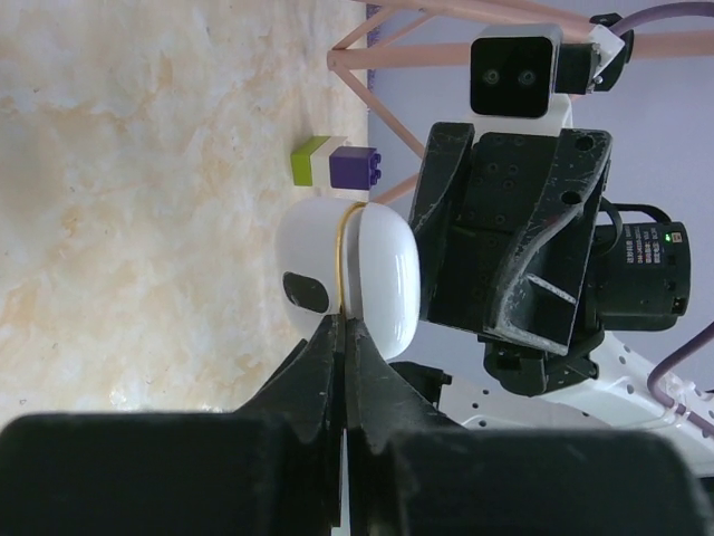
the spot at pixel (234, 174) or the spot at pixel (380, 85) farther away = The spot at pixel (380, 85)
depth at the spot at pixel (438, 219) = 216 mm
camera depth of the spot at pixel (584, 401) = 373 mm
distance camera to the spot at pixel (589, 67) = 240 mm
the spot at pixel (138, 451) z-depth = 32 mm
range to the spot at pixel (66, 184) = 231 mm
